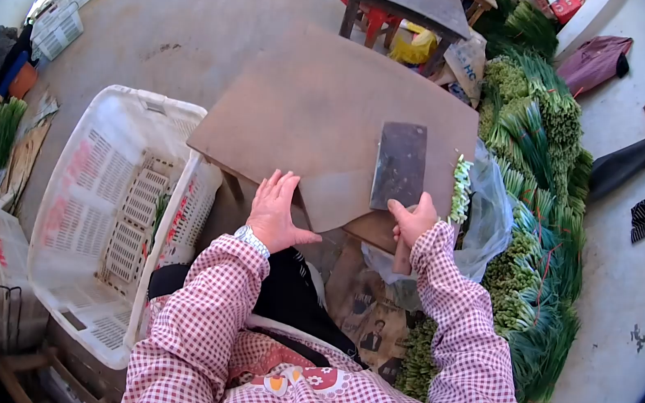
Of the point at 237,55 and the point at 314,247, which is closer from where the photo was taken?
the point at 314,247

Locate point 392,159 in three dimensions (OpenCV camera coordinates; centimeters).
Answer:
(13.3, -7.9, 46.0)

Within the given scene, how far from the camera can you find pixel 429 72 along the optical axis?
1.015m

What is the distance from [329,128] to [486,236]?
0.613 meters

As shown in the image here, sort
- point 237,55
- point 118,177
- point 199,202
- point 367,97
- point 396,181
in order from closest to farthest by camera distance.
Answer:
point 396,181
point 367,97
point 199,202
point 118,177
point 237,55

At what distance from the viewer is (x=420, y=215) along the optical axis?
0.391 metres

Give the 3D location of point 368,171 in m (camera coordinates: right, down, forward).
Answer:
(0.088, -0.056, 0.475)

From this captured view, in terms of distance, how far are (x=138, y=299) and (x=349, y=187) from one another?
49.6 centimetres

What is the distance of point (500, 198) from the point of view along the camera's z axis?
61.5cm

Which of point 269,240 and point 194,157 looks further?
point 194,157

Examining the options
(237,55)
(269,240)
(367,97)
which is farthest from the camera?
(237,55)

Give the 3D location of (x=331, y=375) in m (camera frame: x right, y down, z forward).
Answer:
(0.012, 0.236, 0.279)

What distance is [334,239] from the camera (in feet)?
2.820

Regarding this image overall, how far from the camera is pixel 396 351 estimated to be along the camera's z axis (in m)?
0.767

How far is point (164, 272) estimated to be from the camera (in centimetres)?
40.5

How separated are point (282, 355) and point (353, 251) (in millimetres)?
557

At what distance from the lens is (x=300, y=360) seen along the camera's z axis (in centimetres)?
32.3

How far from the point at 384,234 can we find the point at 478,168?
0.519 m

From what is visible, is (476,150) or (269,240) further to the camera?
(476,150)

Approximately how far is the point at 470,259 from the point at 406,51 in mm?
1037

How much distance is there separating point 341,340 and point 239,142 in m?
0.413

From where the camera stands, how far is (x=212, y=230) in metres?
0.788

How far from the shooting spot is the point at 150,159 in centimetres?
80.9
